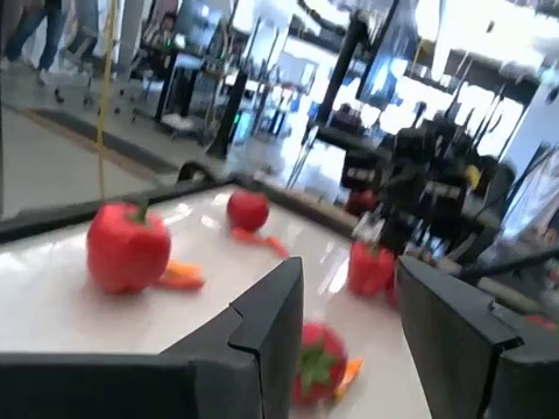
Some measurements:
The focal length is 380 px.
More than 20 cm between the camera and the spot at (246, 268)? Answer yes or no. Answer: yes
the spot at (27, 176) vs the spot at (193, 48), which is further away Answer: the spot at (193, 48)
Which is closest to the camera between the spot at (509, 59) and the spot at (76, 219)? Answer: the spot at (76, 219)
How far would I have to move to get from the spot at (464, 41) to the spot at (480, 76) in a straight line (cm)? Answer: about 44 cm
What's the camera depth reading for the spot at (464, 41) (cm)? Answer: about 404 cm
